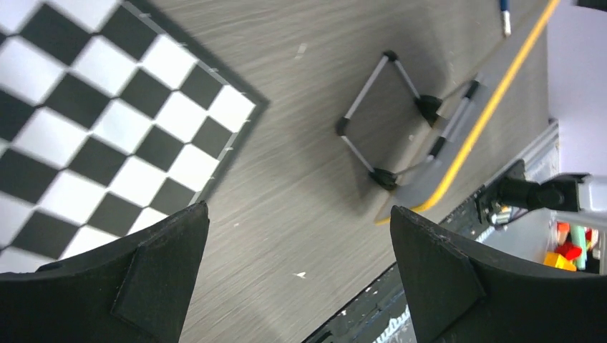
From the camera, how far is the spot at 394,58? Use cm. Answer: About 45.4 centimeters from the camera.
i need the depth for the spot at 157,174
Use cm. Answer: About 28.9 centimeters from the camera.
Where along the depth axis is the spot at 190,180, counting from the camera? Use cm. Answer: It's 30.7 centimeters away.
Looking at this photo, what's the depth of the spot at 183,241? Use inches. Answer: 4.6 inches.
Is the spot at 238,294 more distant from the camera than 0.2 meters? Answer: Yes.
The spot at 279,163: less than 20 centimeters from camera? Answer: No.
